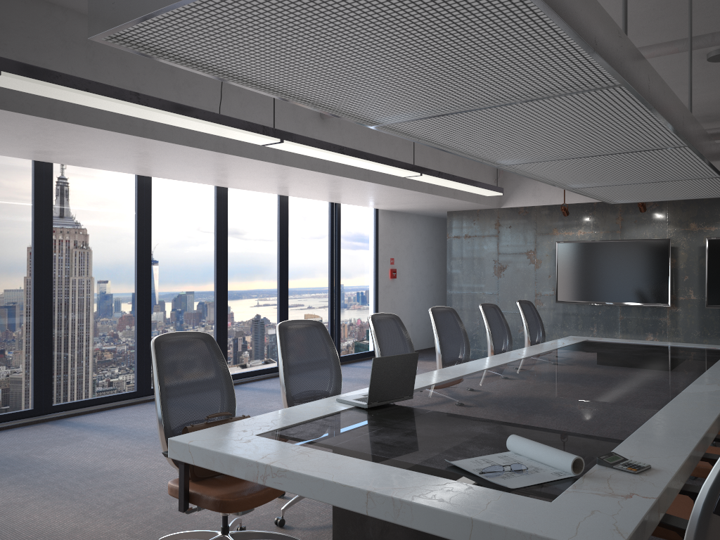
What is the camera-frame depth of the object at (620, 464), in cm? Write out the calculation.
Edges: (600, 456), (648, 469)
Actual size across the line of sight ≈ 19.1 cm
Size in pixels = sqrt((648 - 600)^2 + (469 - 456)^2) = 50 px
Focal length ≈ 620 px
Distance from the camera = focal length * actual size / size in pixels = 620 * 19.1 / 50 = 236.8 cm
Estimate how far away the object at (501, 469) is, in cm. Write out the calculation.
Edges: (480, 471), (527, 468)
Actual size across the line of sight ≈ 17.1 cm
Size in pixels = sqrt((527 - 480)^2 + (471 - 468)^2) = 47 px
Distance from the camera = focal length * actual size / size in pixels = 620 * 17.1 / 47 = 225.6 cm
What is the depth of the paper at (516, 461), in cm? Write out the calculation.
Edges: (447, 460), (584, 465)
Actual size across the line of sight ≈ 51.7 cm
Size in pixels = sqrt((584 - 447)^2 + (465 - 460)^2) = 137 px
Distance from the camera = focal length * actual size / size in pixels = 620 * 51.7 / 137 = 234.0 cm
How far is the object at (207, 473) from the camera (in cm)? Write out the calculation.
Edges: (183, 428), (249, 416)
Actual size across the line of sight ≈ 34.5 cm
Size in pixels = sqrt((249 - 183)^2 + (428 - 416)^2) = 67 px
Distance from the camera = focal length * actual size / size in pixels = 620 * 34.5 / 67 = 319.3 cm
